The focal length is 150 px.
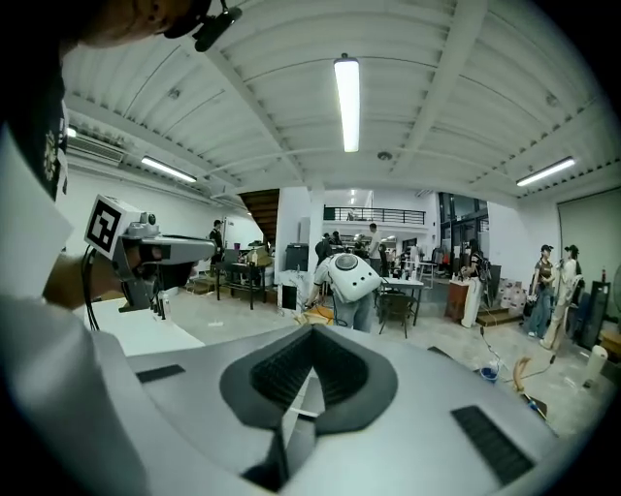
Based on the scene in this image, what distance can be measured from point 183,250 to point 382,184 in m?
3.375

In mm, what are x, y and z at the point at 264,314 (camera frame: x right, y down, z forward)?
(-883, 1208, 2556)

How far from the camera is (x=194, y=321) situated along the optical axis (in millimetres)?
1897

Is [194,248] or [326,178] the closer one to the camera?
[194,248]

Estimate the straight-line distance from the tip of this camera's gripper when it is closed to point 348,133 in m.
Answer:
1.900

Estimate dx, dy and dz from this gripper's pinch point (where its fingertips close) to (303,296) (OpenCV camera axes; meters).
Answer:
(-0.141, 0.792, 2.465)

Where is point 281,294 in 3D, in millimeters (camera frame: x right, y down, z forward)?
(-542, 822, 2592)

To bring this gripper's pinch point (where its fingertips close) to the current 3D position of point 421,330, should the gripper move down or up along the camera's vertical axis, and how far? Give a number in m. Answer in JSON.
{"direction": "down", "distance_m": 1.290}

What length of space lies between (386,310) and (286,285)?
170.2 cm

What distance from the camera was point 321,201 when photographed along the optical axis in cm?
286.2

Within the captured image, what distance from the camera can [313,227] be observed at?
287.7cm

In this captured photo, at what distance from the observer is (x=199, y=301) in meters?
2.634

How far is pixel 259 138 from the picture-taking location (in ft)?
6.147

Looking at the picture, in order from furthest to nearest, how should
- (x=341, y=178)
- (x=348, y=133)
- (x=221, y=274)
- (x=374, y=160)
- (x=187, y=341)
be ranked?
1. (x=221, y=274)
2. (x=341, y=178)
3. (x=374, y=160)
4. (x=348, y=133)
5. (x=187, y=341)

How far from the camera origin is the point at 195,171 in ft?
8.434

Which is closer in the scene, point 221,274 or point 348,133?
point 348,133

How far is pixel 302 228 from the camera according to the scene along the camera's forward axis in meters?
4.371

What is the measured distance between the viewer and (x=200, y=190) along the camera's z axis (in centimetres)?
365.1

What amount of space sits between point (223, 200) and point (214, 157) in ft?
6.937

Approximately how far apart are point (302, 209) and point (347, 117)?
10.861ft

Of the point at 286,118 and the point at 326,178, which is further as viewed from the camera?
the point at 326,178

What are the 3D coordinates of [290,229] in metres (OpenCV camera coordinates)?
(-0.546, -0.554, 3.783)

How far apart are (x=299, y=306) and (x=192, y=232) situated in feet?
12.748

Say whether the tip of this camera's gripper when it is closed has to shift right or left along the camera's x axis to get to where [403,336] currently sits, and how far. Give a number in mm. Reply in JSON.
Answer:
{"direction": "right", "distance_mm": 1406}

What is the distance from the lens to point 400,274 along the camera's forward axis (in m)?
2.556

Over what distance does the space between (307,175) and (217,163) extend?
1.909 m

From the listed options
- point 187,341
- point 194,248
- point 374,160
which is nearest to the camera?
point 194,248
